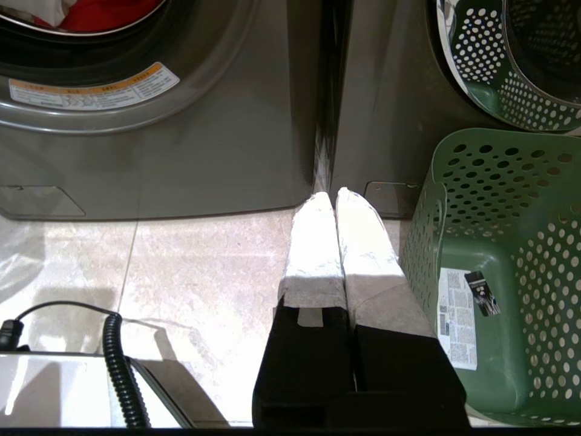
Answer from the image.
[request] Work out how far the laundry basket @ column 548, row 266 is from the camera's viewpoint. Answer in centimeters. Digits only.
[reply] 63.9
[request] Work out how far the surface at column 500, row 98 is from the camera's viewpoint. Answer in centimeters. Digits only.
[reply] 49.7
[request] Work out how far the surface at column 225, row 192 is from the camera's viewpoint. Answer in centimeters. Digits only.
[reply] 75.3
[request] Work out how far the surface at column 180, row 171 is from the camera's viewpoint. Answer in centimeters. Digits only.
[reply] 68.6
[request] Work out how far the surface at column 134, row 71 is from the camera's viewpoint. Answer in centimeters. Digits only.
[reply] 54.5
